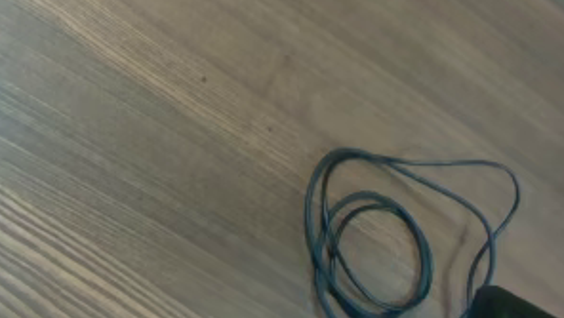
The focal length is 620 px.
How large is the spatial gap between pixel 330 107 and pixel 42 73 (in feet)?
0.772

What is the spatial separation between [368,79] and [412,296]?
0.596 ft

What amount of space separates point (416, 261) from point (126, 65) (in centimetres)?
27.2

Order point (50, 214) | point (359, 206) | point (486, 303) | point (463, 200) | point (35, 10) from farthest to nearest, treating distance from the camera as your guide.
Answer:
point (463, 200)
point (359, 206)
point (35, 10)
point (50, 214)
point (486, 303)

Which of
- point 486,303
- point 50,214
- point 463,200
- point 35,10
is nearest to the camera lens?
point 486,303

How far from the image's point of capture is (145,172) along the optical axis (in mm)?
422

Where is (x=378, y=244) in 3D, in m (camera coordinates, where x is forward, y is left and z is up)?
(0.503, -0.071, -0.064)

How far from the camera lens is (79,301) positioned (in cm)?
37.4

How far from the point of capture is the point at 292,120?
0.499m

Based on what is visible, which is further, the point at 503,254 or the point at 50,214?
the point at 503,254

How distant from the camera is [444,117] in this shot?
585mm

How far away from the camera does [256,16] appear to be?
0.513m

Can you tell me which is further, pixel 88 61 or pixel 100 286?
pixel 88 61

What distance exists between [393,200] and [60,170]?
0.268 metres

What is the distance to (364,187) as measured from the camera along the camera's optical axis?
1.686ft

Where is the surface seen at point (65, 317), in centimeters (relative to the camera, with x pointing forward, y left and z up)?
(36.8, 13.1, -9.6)

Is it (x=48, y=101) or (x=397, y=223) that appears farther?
(x=397, y=223)

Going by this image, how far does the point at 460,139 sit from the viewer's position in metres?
0.586

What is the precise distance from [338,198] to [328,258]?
0.157ft

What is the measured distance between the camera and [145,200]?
416mm

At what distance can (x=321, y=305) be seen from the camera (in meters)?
0.462

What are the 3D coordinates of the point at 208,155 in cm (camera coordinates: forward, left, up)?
(45.1, 5.4, 0.3)

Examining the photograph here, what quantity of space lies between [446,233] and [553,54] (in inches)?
10.84
